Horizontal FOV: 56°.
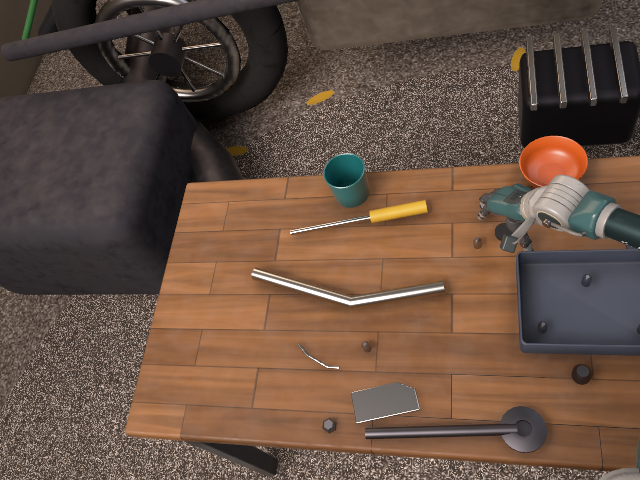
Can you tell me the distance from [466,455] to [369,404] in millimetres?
190

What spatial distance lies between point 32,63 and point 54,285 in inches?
61.02

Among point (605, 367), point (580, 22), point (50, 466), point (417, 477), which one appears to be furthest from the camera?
point (580, 22)

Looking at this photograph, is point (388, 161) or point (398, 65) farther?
point (398, 65)

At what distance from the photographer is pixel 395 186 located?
1.32m

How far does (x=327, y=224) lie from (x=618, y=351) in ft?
2.00

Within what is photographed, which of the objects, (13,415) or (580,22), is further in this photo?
(580,22)

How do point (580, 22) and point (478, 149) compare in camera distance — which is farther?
point (580, 22)

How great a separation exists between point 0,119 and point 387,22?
1.41m

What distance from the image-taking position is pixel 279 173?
2392mm

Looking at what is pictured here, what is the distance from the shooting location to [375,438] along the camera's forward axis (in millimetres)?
1061

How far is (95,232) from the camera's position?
1.79 metres

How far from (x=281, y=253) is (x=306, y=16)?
3.636 feet

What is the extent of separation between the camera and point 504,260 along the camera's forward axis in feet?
3.84

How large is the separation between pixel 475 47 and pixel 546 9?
523 millimetres

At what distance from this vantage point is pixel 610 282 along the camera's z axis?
3.524 ft

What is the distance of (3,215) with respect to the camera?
6.191ft

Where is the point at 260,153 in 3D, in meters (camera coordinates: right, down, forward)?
(-0.246, -0.358, 2.469)

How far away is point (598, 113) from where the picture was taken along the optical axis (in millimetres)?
1787

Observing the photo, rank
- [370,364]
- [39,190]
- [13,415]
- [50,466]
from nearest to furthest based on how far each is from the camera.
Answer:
[370,364] → [39,190] → [50,466] → [13,415]

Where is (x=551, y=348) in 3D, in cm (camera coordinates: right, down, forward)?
(39.5, 18.5, 101.7)

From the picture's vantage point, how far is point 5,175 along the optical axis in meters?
1.98

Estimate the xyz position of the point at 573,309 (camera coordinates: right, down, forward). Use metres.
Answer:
(0.454, 0.125, 1.068)
